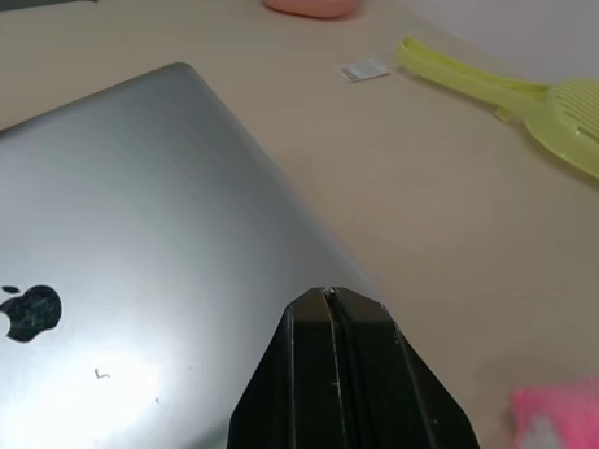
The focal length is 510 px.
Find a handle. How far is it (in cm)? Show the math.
Pixel: (515, 95)
Opposite edges: (398, 53), (543, 104)
Size in the image = sqrt((543 - 398)**2 + (104 - 53)**2) = 154 px
Real size ~ 15.6 cm
Distance = focal length * real size / size in the image = 510 * 15.6 / 154 = 51.7 cm
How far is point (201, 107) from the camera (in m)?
0.309
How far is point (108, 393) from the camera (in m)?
0.210
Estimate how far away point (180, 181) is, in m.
0.271
